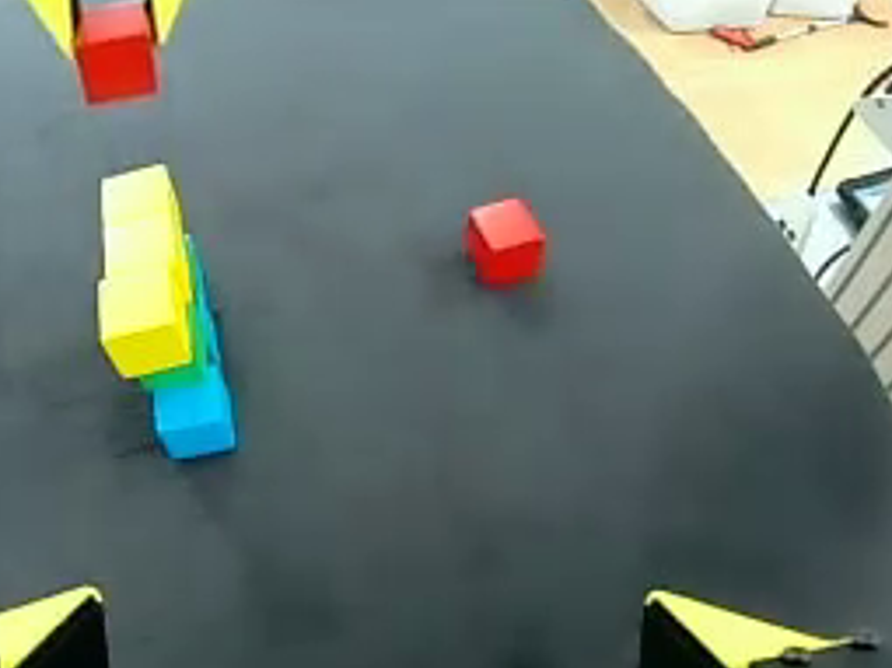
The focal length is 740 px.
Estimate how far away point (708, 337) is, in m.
0.361
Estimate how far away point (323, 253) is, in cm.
40.2
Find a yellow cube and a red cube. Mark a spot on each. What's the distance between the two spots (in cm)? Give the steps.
Yellow cube: pixel (138, 302), depth ≈ 27.7 cm
Red cube: pixel (113, 47), depth ≈ 26.0 cm
Gap in the image plane ≈ 10.0 cm
Depth gap = 27.7 - 26.0 = 1.7 cm
Distance = √(gap in the image plane² + depth gap²) = √(10.0² + 1.7²) = 10.1 cm
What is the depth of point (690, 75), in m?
1.716
